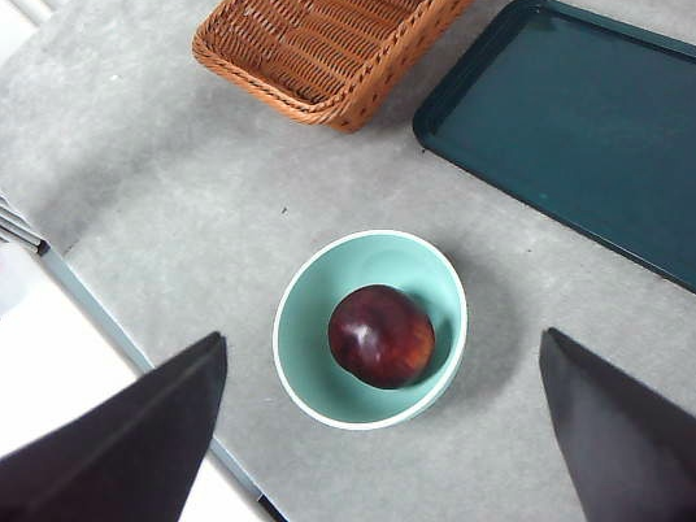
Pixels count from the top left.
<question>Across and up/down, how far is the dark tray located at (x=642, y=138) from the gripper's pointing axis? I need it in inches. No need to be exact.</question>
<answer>Right 7 inches and down 1 inch.</answer>
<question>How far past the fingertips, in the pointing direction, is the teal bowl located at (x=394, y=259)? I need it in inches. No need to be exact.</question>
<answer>About 9 inches.</answer>
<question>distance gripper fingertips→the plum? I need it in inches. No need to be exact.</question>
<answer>About 8 inches.</answer>
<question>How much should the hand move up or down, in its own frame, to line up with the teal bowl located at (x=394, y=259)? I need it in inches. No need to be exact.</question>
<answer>It's 4 inches down.</answer>
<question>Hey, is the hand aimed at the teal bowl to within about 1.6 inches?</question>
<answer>Nope.</answer>
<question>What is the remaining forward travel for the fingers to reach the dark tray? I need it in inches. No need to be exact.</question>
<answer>About 11 inches.</answer>
